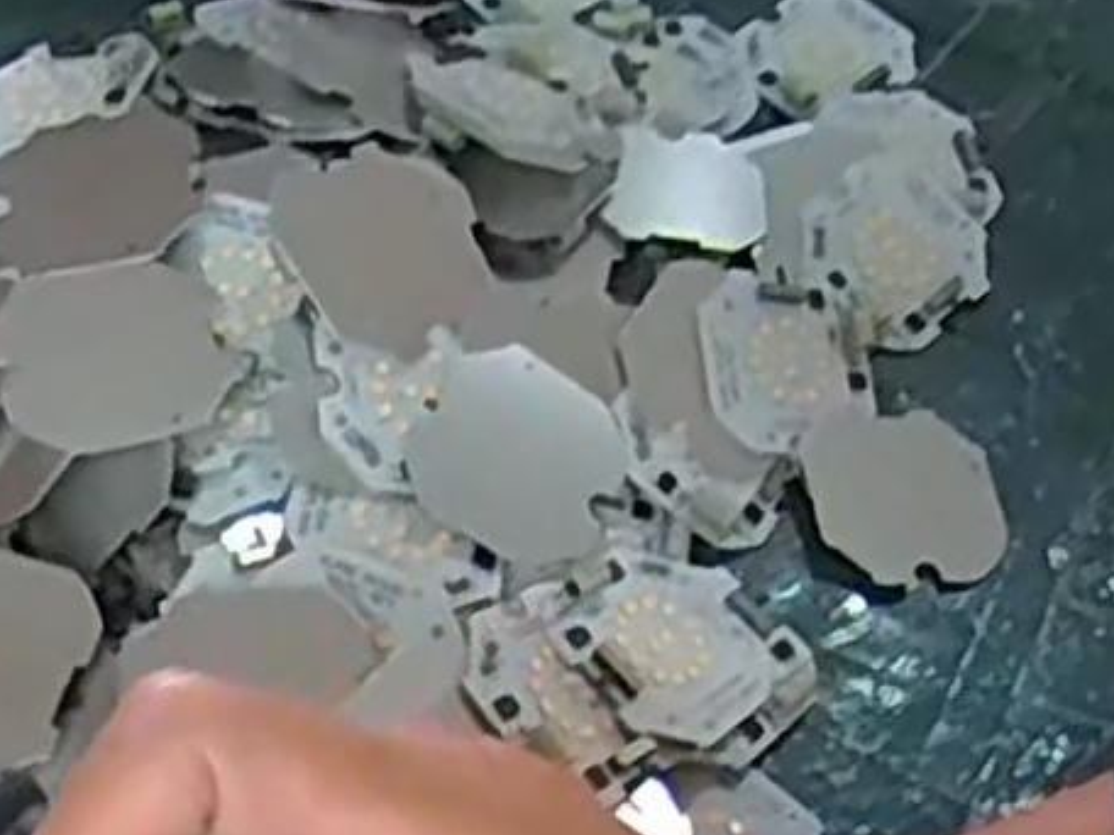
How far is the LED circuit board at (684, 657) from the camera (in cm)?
37.4
